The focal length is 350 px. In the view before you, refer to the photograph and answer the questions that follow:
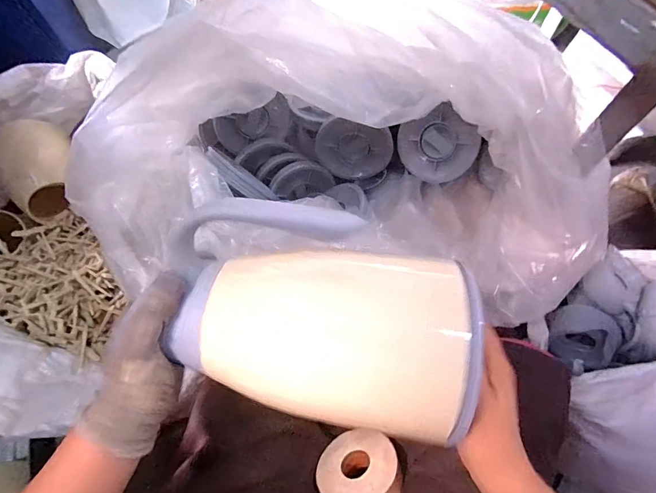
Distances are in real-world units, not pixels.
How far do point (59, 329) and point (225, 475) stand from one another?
14.80 inches

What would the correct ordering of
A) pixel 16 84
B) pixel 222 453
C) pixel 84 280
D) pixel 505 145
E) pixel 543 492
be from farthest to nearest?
pixel 16 84, pixel 84 280, pixel 505 145, pixel 222 453, pixel 543 492

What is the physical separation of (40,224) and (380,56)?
2.123 ft

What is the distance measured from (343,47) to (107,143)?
330mm

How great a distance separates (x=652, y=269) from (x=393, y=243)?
49.3 centimetres

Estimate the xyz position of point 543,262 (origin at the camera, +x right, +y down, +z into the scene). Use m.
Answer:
(0.286, 0.021, 0.470)

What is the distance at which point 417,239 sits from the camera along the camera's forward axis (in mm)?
518

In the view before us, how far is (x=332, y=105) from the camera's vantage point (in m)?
0.466

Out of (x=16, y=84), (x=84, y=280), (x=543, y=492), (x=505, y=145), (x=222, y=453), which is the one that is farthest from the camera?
(x=16, y=84)

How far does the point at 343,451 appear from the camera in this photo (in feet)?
1.472

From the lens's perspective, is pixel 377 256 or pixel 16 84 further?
pixel 16 84

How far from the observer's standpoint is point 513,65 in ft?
1.264

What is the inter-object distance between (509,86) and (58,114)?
2.552 ft

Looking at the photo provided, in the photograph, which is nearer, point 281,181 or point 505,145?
point 505,145

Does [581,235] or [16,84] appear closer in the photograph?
[581,235]

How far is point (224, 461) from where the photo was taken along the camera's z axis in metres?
0.400

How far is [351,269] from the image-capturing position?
273 mm

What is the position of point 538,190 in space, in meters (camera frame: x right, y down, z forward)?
(0.265, -0.071, 0.445)

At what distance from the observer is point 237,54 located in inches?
18.58

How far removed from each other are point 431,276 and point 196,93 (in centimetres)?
41.0

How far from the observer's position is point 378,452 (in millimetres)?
430

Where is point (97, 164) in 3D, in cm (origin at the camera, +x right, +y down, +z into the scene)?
(-31.4, -11.1, 47.8)

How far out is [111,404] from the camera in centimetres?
25.2
